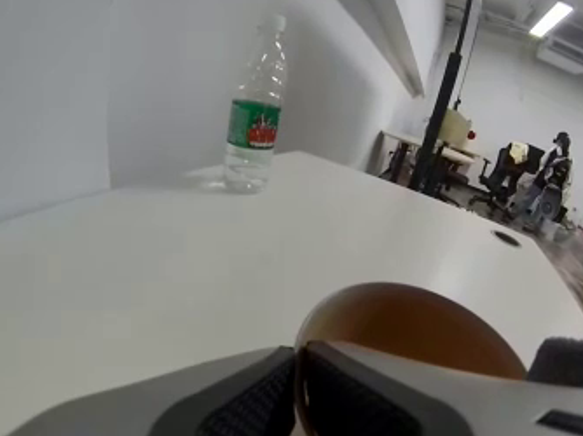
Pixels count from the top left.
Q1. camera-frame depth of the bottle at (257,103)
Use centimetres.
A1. Depth: 30.1 cm.

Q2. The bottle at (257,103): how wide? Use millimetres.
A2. I'd estimate 58 mm.

